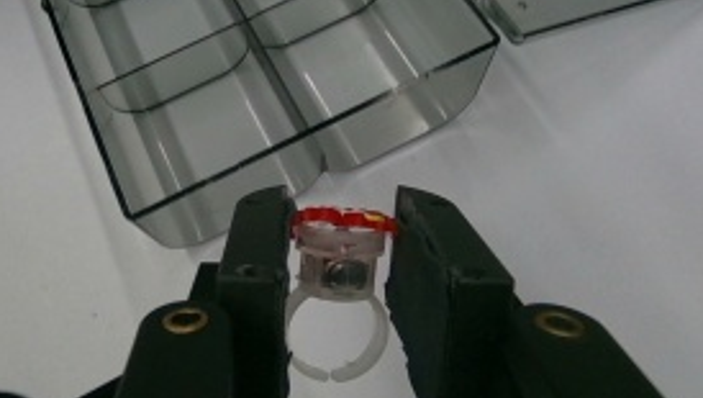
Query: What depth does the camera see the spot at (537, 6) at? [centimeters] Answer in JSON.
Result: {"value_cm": 23.2}
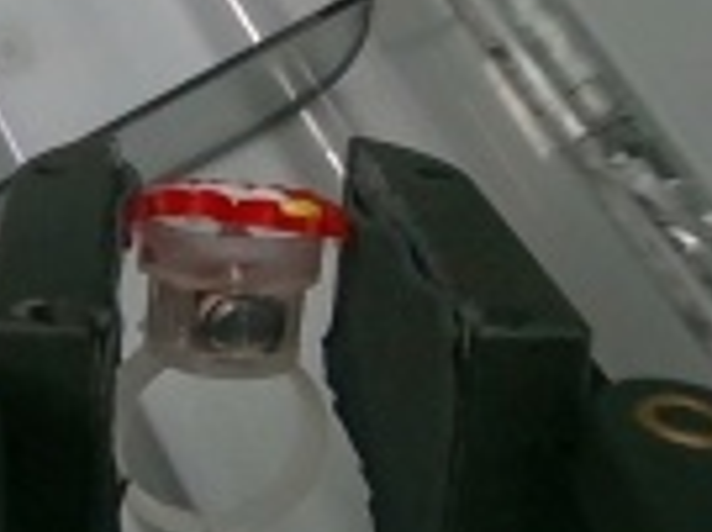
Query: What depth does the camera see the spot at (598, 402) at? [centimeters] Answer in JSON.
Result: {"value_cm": 7.5}
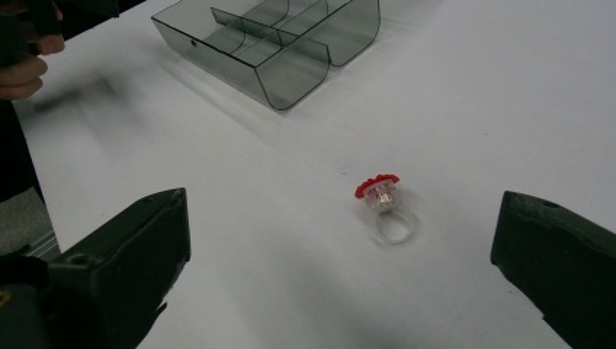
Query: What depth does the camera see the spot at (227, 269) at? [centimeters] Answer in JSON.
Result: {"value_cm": 16.8}
